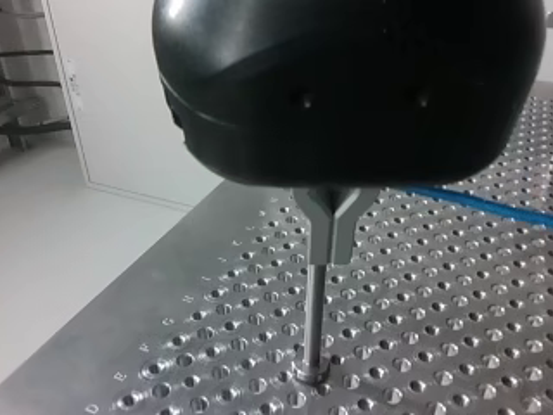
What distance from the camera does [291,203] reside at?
1.288ft

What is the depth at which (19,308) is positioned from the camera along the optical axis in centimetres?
129.5

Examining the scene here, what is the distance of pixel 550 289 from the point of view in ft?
1.020

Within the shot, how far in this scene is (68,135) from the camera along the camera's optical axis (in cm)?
208.0

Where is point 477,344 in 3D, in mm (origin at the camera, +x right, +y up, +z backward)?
(106, -72, -273)

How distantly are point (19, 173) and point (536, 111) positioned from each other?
1752 mm

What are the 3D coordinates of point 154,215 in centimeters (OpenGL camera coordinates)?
(-37.7, -2.4, -163.4)

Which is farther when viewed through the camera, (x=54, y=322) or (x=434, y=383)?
(x=54, y=322)

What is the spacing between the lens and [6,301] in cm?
131.4

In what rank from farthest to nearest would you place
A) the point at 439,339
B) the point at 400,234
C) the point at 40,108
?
the point at 40,108 → the point at 400,234 → the point at 439,339

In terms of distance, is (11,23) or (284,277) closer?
(284,277)

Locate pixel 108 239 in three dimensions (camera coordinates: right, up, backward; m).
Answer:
(-0.486, -0.093, -1.530)

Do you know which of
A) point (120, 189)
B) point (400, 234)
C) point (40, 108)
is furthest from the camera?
point (40, 108)

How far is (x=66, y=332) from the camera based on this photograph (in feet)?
0.915

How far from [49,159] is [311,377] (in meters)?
1.905

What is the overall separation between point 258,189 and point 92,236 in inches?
49.46

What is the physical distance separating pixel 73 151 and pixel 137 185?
0.472 metres

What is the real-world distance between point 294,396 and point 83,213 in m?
1.528

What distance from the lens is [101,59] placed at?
1474mm

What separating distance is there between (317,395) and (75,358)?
12.2 centimetres

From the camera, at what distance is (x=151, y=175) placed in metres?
1.637

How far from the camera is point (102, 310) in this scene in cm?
29.4

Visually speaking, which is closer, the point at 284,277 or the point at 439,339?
the point at 439,339
